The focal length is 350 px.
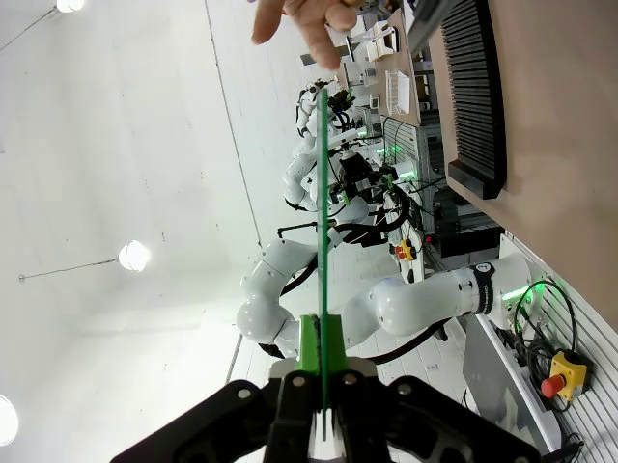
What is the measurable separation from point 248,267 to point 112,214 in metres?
2.492

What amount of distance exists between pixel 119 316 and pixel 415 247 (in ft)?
14.809

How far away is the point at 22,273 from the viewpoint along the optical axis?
3.522 metres

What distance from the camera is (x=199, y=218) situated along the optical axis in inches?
209.03

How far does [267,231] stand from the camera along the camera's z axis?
5485mm

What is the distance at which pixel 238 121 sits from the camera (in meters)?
4.747

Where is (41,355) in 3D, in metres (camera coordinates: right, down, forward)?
(-3.674, 1.588, 3.520)

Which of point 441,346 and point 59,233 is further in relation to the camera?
point 59,233

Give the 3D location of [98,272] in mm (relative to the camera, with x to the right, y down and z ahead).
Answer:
(-3552, 561, 5074)

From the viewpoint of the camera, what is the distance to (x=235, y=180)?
16.760ft

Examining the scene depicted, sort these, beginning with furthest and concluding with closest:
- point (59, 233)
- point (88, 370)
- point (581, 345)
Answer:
point (59, 233) > point (88, 370) > point (581, 345)

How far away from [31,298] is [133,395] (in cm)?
215.2

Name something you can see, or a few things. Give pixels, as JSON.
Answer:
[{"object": "PCB", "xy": [320, 212]}]

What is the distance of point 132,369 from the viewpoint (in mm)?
3545

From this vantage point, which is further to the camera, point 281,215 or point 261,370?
point 281,215

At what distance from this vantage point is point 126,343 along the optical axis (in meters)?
3.994

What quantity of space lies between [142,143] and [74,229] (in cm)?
177.0

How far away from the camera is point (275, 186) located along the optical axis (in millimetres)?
5188
